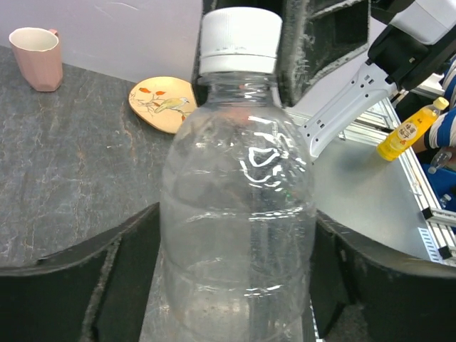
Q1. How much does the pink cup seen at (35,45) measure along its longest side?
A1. 12.4 cm

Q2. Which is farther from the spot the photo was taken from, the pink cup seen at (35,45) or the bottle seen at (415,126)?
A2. the bottle

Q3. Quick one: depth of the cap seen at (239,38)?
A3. 9.0 cm

